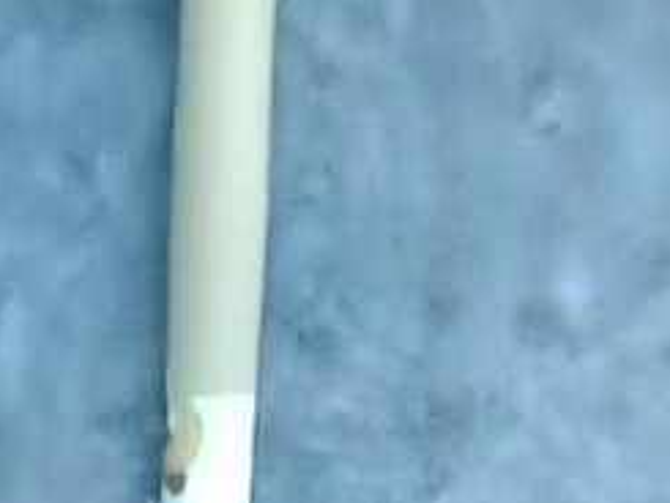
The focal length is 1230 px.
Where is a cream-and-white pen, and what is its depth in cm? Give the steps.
Location: (211, 386)
Endpoints: (164, 358), (257, 364)
Span in pixels = √((257 − 164)² + (364 − 358)²) = 93 px
Physical span ≈ 1.1 cm
Distance = focal length × physical span ÷ span in pixels = 1230 × 1.1 ÷ 93 = 14.5 cm
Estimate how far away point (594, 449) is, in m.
0.157
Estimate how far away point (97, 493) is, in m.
0.162
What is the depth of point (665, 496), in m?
0.159
